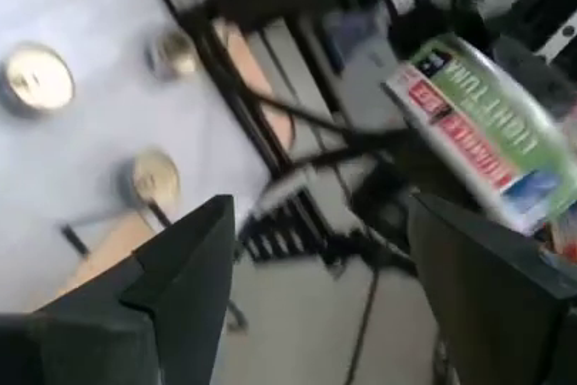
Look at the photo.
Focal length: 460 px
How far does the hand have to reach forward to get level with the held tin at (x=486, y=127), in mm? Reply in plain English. The forward distance from the fingertips along the gripper's pointing direction to the held tin at (x=486, y=127) is 97 mm.
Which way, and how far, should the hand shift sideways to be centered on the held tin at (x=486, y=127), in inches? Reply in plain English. The off-center distance of the held tin at (x=486, y=127) from the gripper centerline is 3.3 in to the right.
